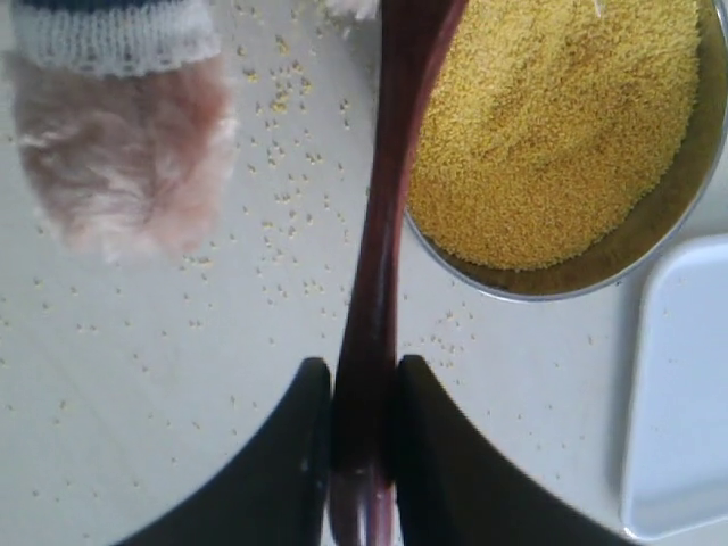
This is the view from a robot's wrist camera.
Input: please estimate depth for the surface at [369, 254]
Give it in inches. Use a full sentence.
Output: The surface at [369, 254] sits 4.1in from the camera.
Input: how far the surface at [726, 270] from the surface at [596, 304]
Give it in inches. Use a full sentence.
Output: The vector from the surface at [726, 270] to the surface at [596, 304] has a length of 3.3in.
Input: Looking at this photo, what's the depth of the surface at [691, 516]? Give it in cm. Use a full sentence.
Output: Along the camera's viewing axis, the surface at [691, 516] is 36.5cm out.
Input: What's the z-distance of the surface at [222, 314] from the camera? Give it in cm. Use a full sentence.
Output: The estimated depth of the surface at [222, 314] from the camera is 25.5cm.
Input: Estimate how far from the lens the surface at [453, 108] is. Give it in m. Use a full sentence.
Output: Relative to the camera, the surface at [453, 108] sits at a depth of 0.209m.
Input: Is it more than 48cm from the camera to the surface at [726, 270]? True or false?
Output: false
